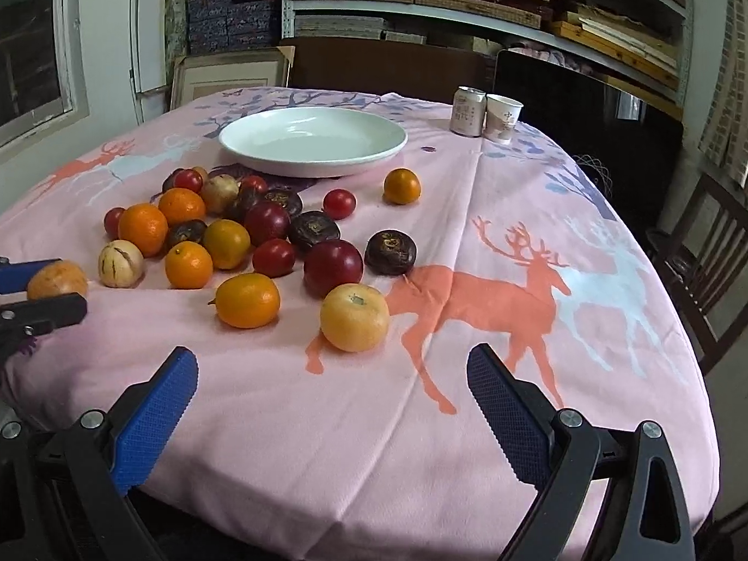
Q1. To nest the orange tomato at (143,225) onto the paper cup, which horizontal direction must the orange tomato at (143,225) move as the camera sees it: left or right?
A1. Right

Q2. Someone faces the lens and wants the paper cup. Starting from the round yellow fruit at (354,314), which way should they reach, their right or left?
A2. Left

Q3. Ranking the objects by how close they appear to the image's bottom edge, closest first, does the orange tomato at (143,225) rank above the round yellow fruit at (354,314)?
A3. No

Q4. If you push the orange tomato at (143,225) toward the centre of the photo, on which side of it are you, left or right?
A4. Left

